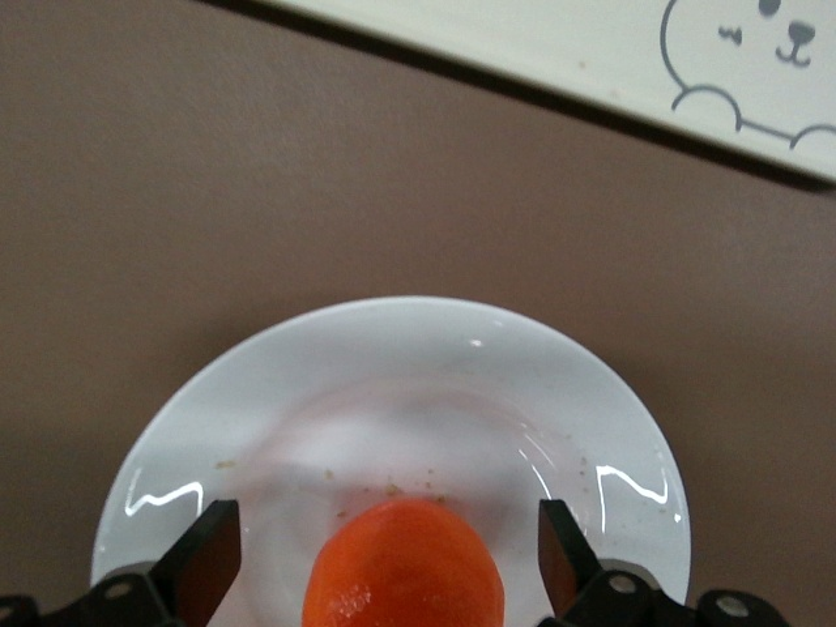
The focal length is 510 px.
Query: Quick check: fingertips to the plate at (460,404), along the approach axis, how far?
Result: approx. 4.6 cm
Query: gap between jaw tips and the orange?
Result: approx. 1.7 cm
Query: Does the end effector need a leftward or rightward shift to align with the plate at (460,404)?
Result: right
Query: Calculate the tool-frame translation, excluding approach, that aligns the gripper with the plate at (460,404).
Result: right by 2.6 cm and up by 2.3 cm
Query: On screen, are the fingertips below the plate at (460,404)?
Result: yes
